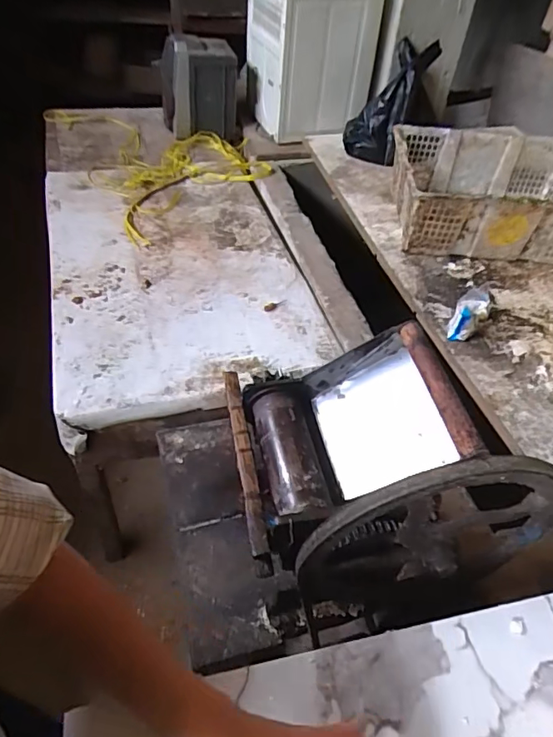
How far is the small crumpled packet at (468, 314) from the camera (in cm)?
99.7
